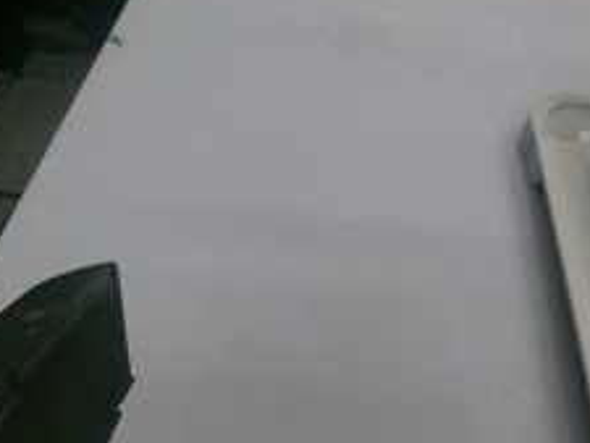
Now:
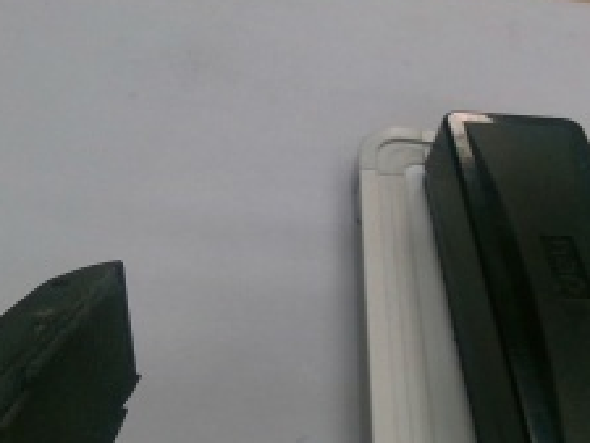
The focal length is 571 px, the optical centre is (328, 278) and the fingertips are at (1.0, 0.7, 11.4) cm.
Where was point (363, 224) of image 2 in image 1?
[546, 186]
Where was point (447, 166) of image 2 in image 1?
out of view
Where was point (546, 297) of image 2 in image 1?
out of view
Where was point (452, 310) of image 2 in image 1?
out of view
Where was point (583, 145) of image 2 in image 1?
out of view
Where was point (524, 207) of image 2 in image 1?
out of view
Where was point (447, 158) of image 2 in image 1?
out of view
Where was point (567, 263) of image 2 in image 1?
out of view
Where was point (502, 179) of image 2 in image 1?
out of view
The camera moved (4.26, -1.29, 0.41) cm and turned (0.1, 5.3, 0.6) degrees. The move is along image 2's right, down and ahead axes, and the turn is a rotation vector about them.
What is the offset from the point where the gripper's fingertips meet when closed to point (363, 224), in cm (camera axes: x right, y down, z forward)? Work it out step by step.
In image 1: (546, 186)
Lens distortion: small
Without the rotation = (546, 186) rotated by (-0.1, -5.3, -0.6) degrees = (486, 188)
Parallax in x = 486 - 363 = 123 px
Pixels from centre = 486 - 328 = 158 px
Depth = (focal length * move right - pixels from centre * move ahead) / parallax = (571 * 4.26 - 158 * 0.41) / 123 = (2432.46 - 64.78) / 123 = 2367.68 / 123 = 19.2 cm
Right of the camera = (x - centre x) * depth / focal length = (363 - 328) * 19.2 / 571 = 1.2 cm
Down from the camera = (y - centre y) * depth / focal length = (224 - 278) * 19.2 / 571 = -1.8 cm
Offset = (right, down, depth) - fingertips = (1.2, -1.8, 19.2) - (1.0, 0.7, 11.4) = (0.2, -2.5, 7.8) cm
Would closing now pinch that exact spot? no
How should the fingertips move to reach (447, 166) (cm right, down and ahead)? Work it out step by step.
In image 1: out of view, so can't triangulate
Depth by eye: about 18.2 cm
Right of the camera = (x - centre x) * depth / focal length = (447 - 328) * 18.2 / 571 = 3.8 cm
Down from the camera = (y - centre y) * depth / focal length = (166 - 278) * 18.2 / 571 = -3.6 cm
Offset = (right, down, depth) - fingertips = (3.8, -3.6, 18.2) - (1.0, 0.7, 11.4) = (2.8, -4.3, 6.8) cm
Would closing now pinch that exact spot? no
